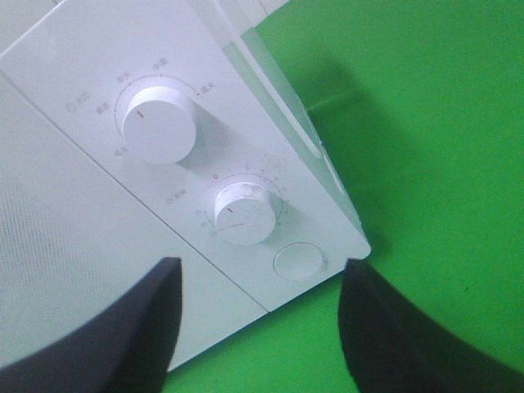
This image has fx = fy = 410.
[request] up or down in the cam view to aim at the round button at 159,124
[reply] up
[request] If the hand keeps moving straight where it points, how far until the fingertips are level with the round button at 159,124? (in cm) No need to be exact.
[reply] 10
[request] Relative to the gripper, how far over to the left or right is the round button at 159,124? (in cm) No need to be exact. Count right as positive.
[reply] -5
